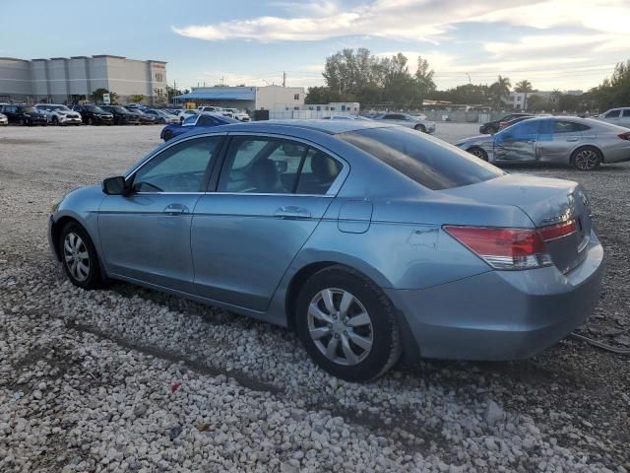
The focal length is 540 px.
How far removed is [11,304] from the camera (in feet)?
15.5

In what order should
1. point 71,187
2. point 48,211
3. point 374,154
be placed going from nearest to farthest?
point 374,154 → point 48,211 → point 71,187

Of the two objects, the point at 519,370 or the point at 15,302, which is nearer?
the point at 519,370

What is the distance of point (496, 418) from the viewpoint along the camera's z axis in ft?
9.77

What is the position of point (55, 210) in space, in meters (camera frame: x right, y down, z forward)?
(-2.43, -0.24, 5.07)

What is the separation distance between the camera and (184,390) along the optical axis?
3.32m

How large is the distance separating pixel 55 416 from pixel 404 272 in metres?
2.11

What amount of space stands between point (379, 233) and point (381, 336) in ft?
1.96

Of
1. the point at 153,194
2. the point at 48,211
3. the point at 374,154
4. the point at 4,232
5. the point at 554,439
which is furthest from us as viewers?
the point at 48,211

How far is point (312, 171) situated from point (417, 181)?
68cm

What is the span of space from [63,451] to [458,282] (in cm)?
220

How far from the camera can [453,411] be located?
3072mm

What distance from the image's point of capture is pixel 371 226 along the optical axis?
307 cm

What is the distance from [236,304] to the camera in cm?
382

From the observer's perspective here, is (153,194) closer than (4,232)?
Yes

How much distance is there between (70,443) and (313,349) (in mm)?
1450

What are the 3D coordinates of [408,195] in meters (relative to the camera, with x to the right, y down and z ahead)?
(0.53, -0.23, 3.08)

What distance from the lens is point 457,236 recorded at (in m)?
2.84

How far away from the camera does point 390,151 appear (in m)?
3.52

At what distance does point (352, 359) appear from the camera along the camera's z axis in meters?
3.26

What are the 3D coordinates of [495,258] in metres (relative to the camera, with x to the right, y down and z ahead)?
(0.92, 0.11, 2.76)

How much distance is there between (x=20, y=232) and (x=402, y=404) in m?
6.22

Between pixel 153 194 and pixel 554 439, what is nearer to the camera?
pixel 554 439
